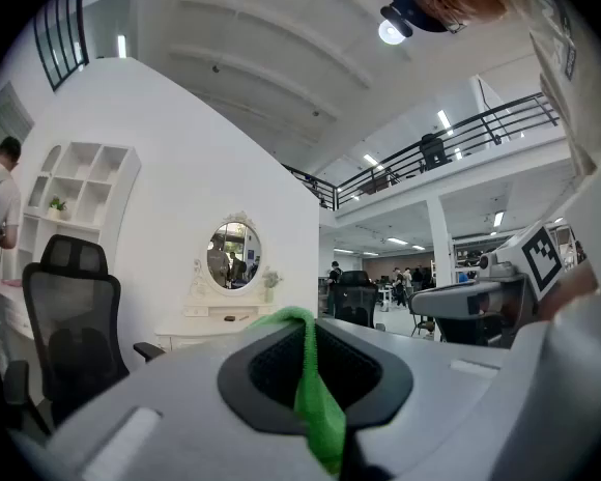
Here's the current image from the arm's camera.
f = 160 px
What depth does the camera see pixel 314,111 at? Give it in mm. 3848
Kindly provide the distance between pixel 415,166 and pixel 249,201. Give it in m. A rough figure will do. 3.87
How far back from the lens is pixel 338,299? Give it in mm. 1738
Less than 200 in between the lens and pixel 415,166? Yep.
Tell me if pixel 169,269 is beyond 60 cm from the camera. Yep.
